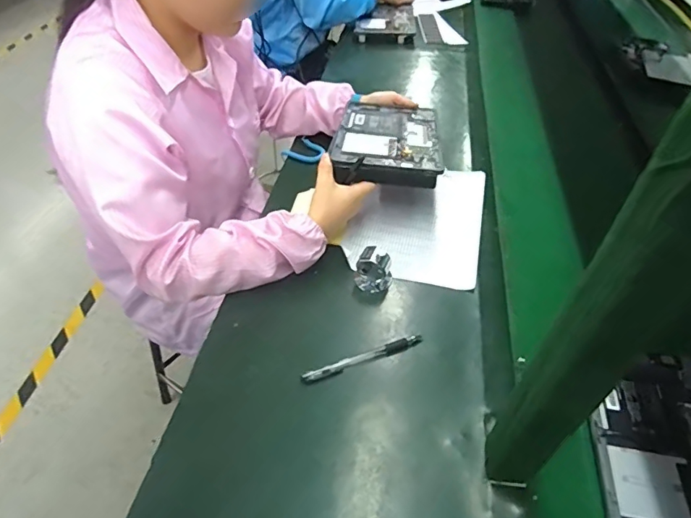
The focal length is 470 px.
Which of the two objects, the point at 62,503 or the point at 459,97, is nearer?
the point at 459,97

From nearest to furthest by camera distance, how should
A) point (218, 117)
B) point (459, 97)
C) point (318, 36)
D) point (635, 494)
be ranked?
1. point (635, 494)
2. point (218, 117)
3. point (459, 97)
4. point (318, 36)

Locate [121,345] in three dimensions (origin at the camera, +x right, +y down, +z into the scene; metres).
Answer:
(-0.676, 0.264, 1.483)

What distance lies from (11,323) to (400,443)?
2.08 meters

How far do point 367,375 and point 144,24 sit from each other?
21.10 inches

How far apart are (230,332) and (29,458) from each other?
3.442ft

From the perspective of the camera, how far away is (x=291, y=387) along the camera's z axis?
1.846 feet

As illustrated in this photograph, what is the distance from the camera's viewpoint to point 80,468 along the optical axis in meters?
1.26

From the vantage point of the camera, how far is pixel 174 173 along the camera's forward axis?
65.0 cm

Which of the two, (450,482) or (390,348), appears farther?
(390,348)

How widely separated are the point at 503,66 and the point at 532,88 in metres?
0.11

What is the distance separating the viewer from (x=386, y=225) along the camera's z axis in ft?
2.50

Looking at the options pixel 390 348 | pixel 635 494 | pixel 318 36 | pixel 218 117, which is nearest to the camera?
pixel 635 494

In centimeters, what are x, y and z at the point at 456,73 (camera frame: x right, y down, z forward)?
(28.8, -47.5, 120.9)

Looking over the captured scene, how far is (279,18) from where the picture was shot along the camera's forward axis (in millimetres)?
1414

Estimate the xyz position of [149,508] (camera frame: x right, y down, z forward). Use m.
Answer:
(-0.197, 0.252, 0.486)

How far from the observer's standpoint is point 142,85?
0.62 m

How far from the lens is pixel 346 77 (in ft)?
4.15

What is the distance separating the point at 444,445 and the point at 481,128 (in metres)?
0.71

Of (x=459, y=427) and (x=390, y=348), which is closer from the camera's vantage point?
(x=459, y=427)

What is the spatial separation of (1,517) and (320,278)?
1.12m

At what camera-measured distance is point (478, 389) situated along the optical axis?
0.55m

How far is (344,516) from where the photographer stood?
482mm
